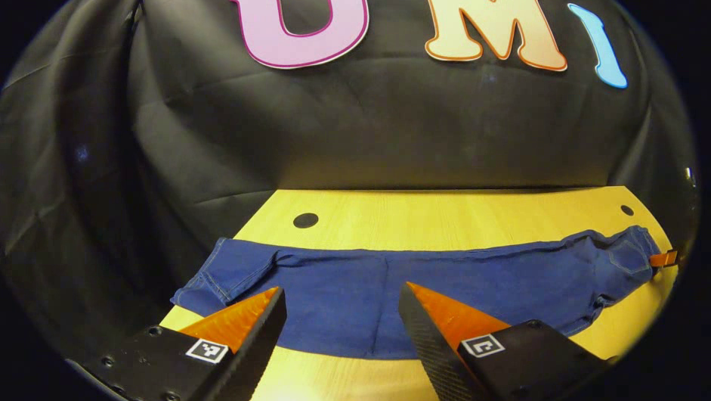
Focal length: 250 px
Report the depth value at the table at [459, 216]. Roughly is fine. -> 45 centimeters, roughly.
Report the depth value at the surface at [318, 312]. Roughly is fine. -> 29 centimeters, roughly.
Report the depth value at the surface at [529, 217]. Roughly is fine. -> 41 centimeters, roughly.
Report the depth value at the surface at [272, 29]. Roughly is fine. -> 35 centimeters, roughly.
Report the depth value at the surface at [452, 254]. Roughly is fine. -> 36 centimeters, roughly.
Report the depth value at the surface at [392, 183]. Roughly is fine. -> 53 centimeters, roughly.
